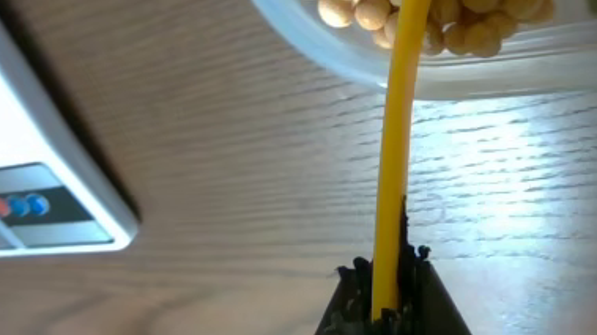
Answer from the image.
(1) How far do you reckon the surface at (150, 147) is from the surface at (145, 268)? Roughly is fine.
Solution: 4 inches.
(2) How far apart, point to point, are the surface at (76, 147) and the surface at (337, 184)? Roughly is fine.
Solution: 5 inches.
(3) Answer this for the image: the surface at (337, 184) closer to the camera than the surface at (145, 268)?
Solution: Yes.
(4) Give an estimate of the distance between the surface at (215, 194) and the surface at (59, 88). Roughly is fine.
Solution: 3 inches.
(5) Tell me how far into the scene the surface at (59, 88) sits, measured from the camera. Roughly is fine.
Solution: 10 inches.
